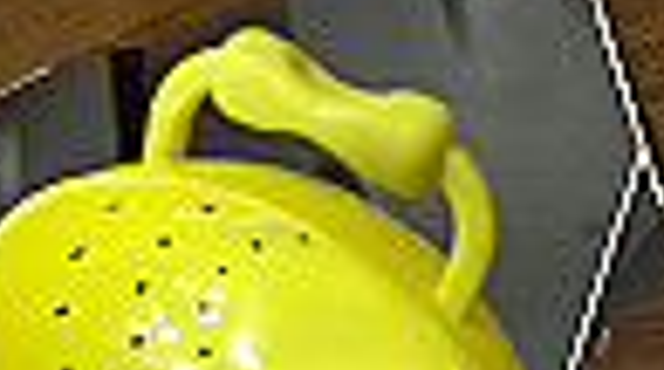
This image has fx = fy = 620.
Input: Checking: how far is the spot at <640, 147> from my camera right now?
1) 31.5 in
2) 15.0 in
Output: 2)
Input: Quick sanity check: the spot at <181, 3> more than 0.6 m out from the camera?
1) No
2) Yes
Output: 2)
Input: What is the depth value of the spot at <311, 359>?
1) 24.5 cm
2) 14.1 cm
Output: 2)
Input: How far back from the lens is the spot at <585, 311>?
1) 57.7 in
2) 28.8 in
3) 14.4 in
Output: 3)
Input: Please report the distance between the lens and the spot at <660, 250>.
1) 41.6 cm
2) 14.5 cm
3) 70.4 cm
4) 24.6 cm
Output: 1)
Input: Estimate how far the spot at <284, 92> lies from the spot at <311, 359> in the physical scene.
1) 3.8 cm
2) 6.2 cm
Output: 2)
